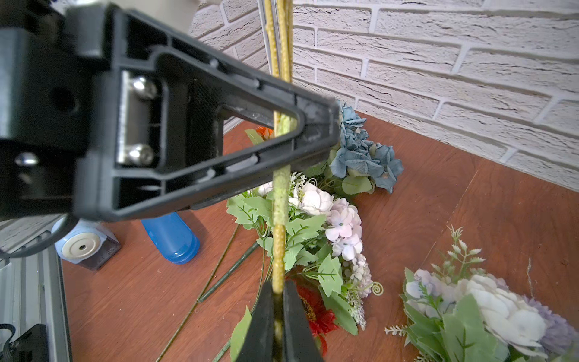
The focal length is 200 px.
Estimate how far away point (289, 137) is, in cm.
7.1
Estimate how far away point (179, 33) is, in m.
0.068
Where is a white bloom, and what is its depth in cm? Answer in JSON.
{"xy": [310, 199], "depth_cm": 25.7}
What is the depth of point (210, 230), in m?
0.391
